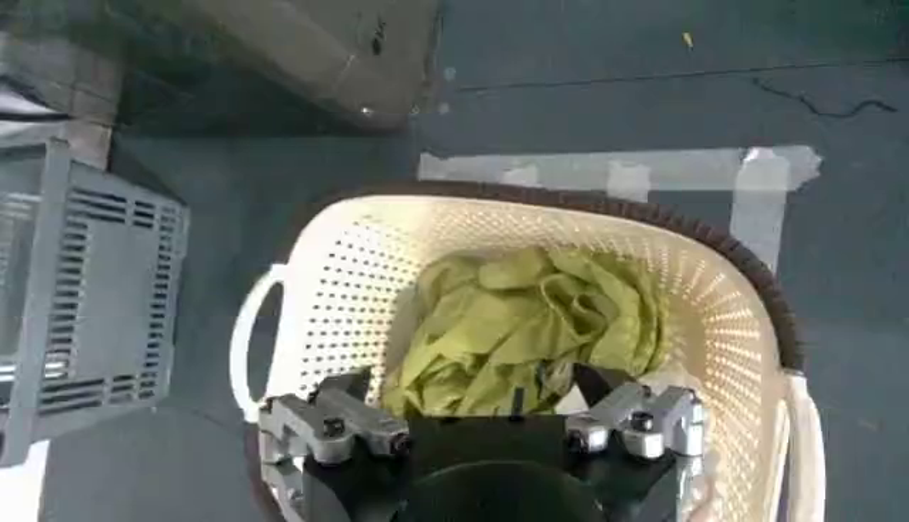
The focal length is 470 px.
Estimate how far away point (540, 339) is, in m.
0.355
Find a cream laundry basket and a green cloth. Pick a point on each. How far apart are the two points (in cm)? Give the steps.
Cream laundry basket: at (710, 312), depth ≈ 30.7 cm
Green cloth: at (526, 326), depth ≈ 36.3 cm
Gap in the image plane ≈ 11.5 cm
Depth gap = 36.3 − 30.7 = 5.6 cm
Distance = √(gap in the image plane² + depth gap²) = √(11.5² + 5.6²) = 12.8 cm
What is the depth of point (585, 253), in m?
0.339
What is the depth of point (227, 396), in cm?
58.7
